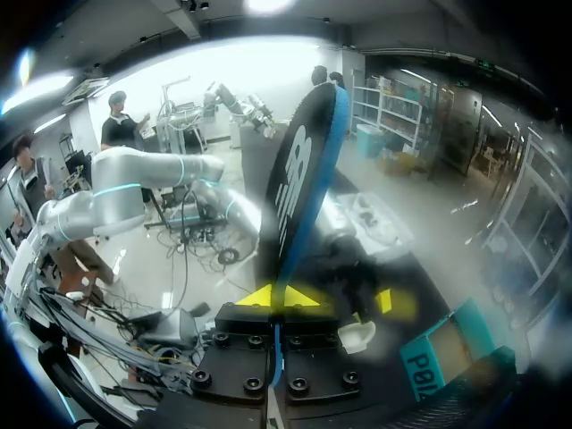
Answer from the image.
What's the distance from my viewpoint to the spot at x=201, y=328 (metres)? That's 1.051 m.
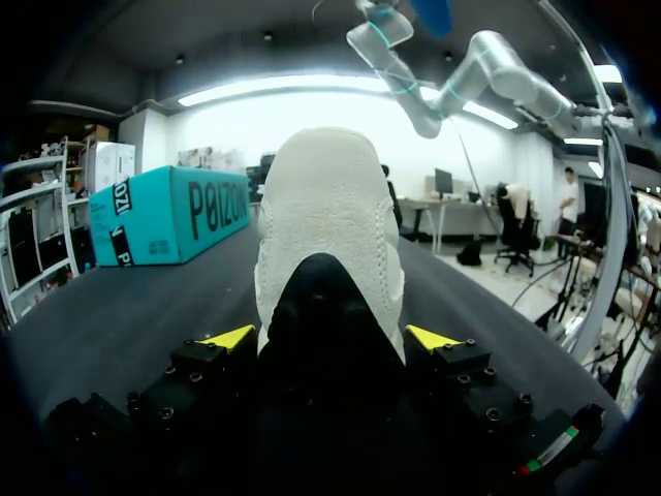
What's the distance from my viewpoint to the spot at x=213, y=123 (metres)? That's 2.675 m.
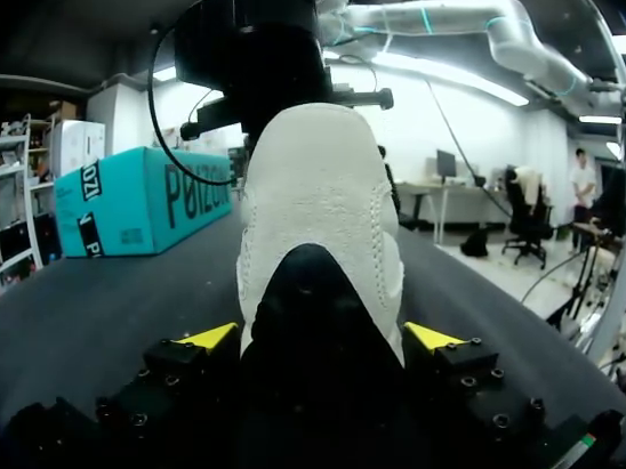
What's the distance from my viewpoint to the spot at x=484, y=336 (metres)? That's 0.119 m.
